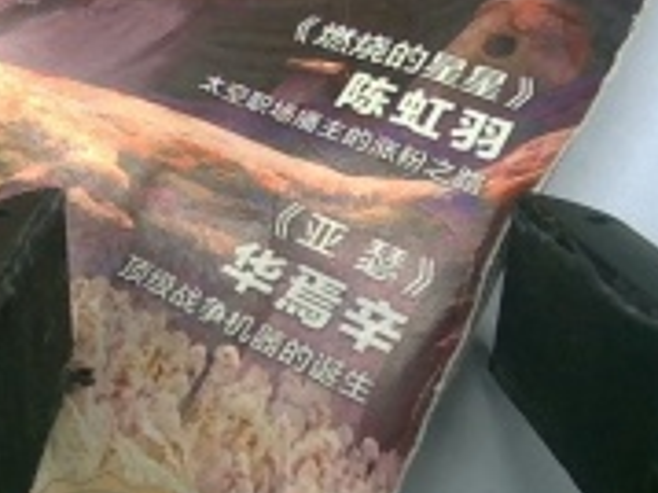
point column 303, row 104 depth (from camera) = 109 millimeters.
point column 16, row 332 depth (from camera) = 67 millimeters.
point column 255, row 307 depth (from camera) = 93 millimeters.
